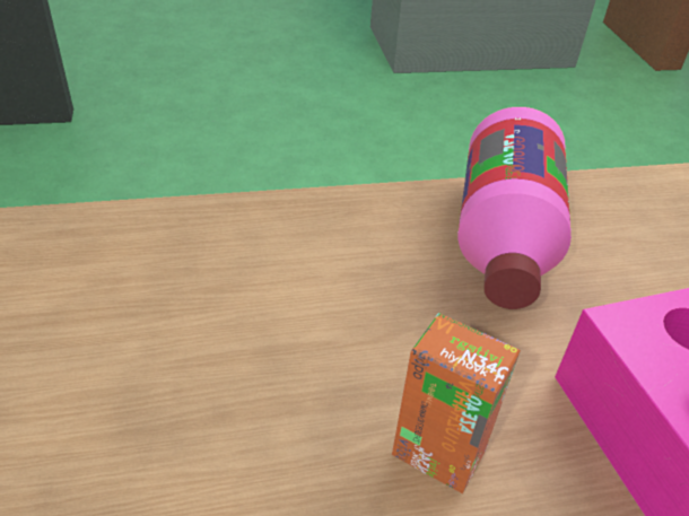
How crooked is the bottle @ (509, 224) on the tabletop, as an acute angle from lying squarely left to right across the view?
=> 78°.
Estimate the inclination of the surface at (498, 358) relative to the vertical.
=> 90°.
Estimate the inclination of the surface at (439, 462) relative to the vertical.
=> 0°.
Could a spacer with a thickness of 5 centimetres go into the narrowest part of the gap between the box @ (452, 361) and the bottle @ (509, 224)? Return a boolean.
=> True
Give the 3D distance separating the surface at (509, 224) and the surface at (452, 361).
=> 13 centimetres.
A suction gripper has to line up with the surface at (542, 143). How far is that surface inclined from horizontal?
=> 18°.
